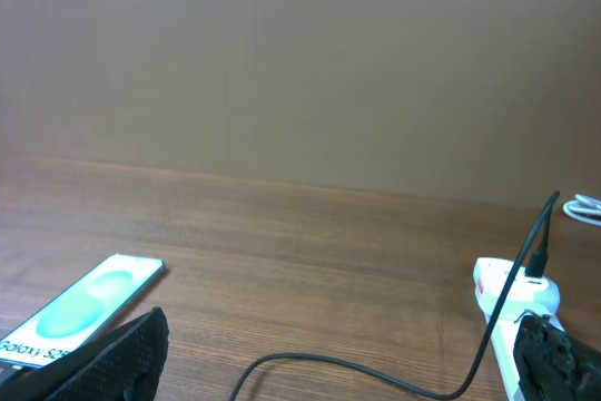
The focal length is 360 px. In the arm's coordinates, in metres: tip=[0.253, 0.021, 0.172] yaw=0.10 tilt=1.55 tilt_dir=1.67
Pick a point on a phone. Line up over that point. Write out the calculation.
Phone: pixel (72, 318)
Spot straight below the gripper: below the picture
Gap right in the picture ≈ -0.232 m
Gap up in the picture ≈ 0.174 m
Picture right, in the arm's axes = (cos(yaw), sin(yaw)) = (cos(0.10), sin(0.10)) = (0.995, 0.100)
Picture up, in the arm's axes = (-sin(yaw), cos(yaw)) = (-0.100, 0.995)
Move = gap right × picture right + gap up × picture up = -0.232 × (0.995, 0.100) + 0.174 × (-0.100, 0.995) = (-0.248, 0.150) m
Goal = tip + move = (0.253, 0.021) + (-0.248, 0.150) = (0.005, 0.171) m
Distance to move = √((-0.248)² + 0.150²) = 0.290 m
Lined up to begin with (within 0.02 m)? 0.290 ≥ 0.02, so no
